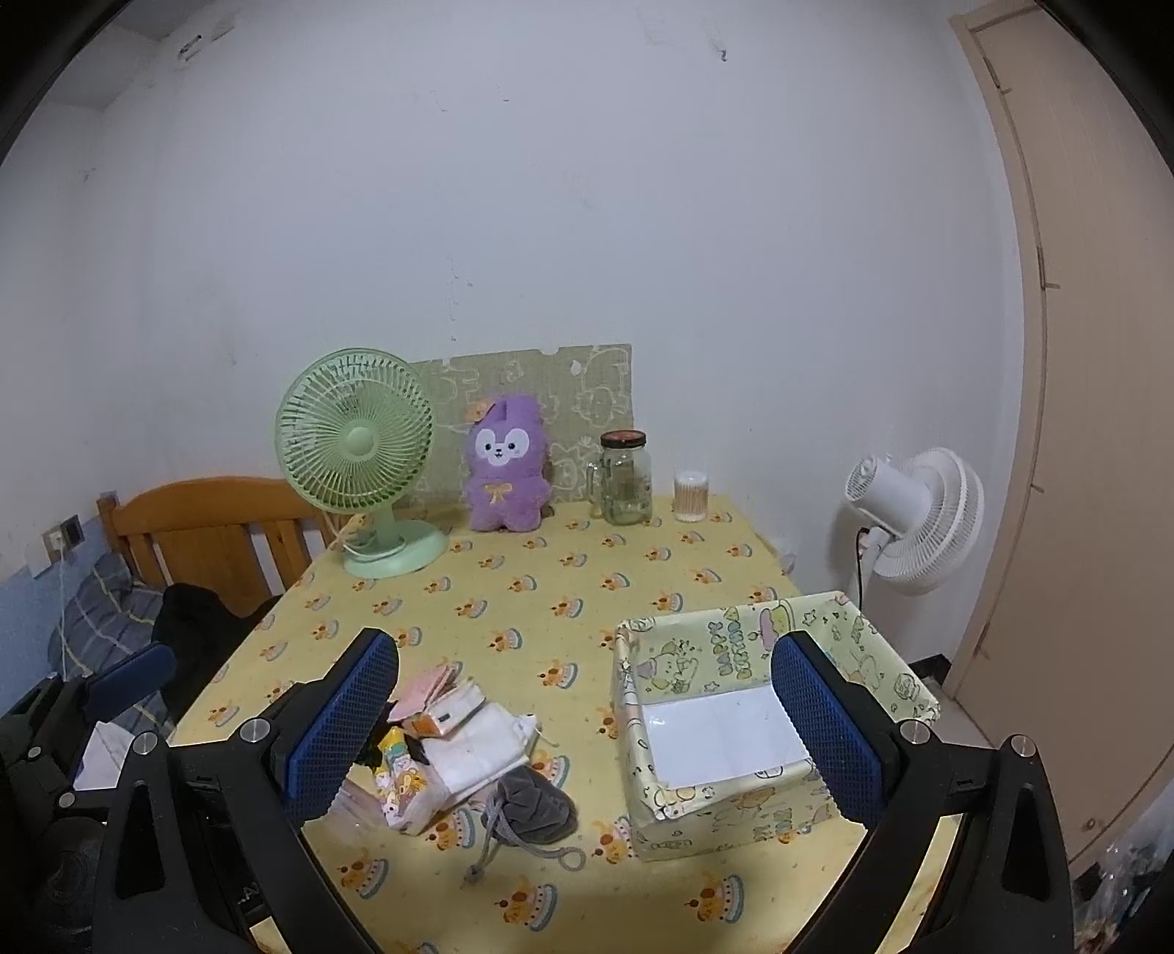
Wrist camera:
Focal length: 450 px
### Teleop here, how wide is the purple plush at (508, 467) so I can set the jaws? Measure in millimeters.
127 mm

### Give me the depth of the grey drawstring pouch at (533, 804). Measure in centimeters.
23 cm

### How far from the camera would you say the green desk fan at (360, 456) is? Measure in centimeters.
50 cm

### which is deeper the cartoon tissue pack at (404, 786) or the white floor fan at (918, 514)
The white floor fan

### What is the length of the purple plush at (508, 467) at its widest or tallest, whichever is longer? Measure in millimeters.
223 mm

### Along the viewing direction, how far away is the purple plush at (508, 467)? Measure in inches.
28 in

